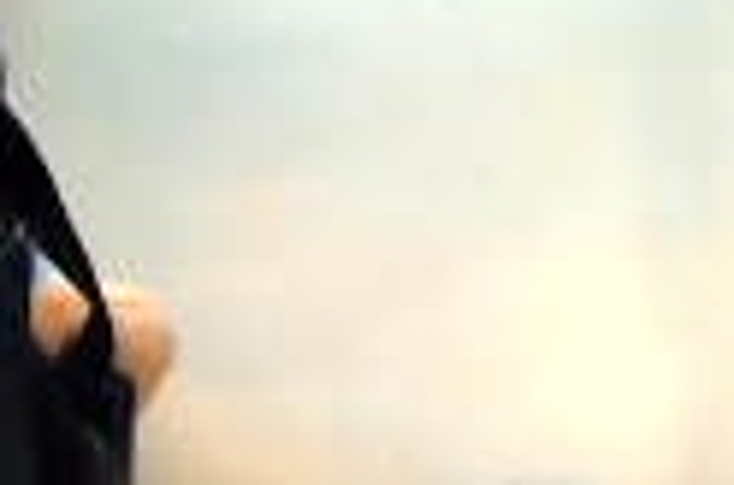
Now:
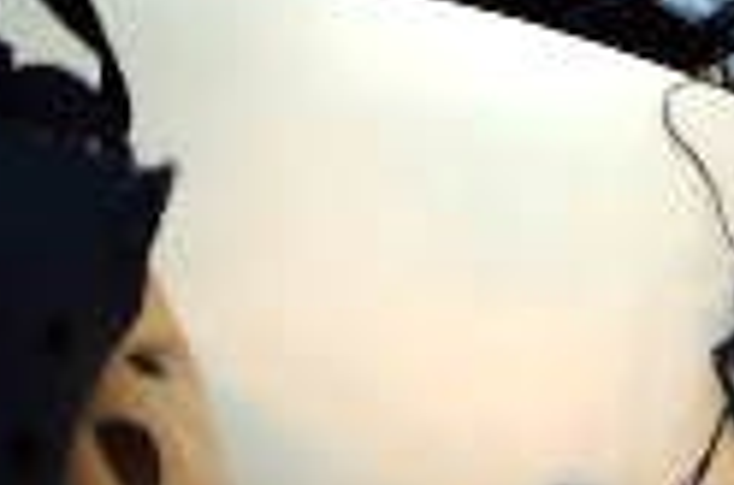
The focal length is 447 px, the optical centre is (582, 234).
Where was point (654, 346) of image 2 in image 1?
[673, 77]
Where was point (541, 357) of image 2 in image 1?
[288, 128]
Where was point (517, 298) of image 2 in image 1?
out of view
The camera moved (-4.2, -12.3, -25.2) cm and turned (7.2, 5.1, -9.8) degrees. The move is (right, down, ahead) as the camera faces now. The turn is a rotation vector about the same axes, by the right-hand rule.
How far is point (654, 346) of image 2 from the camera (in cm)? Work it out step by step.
Match in image 1: (673, 77)
Lens distortion: small
Corrected for the turn = (673, 77) rotated by (-7.2, -5.1, 9.8) degrees = (649, 153)
Shift in y = 153 − 346 = -193 px
Pixels from centre = 153 − 234 = -81 px
Depth = (focal length × move down − pixels from centre × move ahead) / shift = (447 × (-12.3) − (-81) × (-25.2)) / (-193) = (-5498.1 − 2041.2) / (-193) = -7539.3 / (-193) = 39.1 cm
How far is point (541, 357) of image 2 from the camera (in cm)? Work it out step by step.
Match in image 1: (288, 128)
Lens distortion: too large to triangulate
Depth by eye ≈ 34.2 cm
